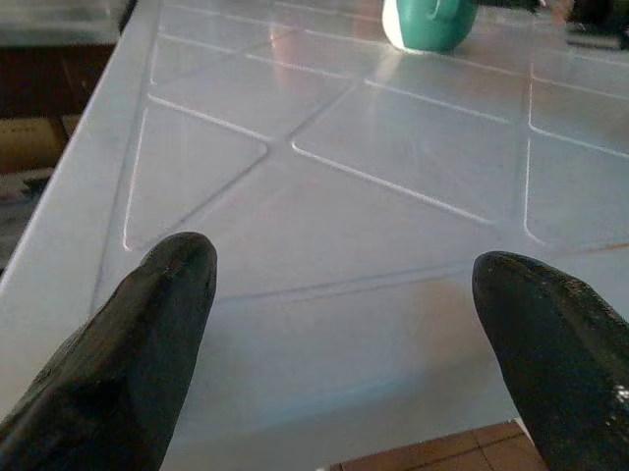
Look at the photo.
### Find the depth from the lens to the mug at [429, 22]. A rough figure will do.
12 in

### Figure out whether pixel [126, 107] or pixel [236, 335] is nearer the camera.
pixel [236, 335]

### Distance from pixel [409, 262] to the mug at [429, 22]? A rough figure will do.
10 in

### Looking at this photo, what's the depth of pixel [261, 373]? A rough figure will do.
4 in

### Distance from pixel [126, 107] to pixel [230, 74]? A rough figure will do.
3 in

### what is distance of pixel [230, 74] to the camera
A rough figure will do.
11 in

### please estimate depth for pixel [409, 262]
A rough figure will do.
5 in

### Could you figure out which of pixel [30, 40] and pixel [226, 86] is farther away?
pixel [30, 40]

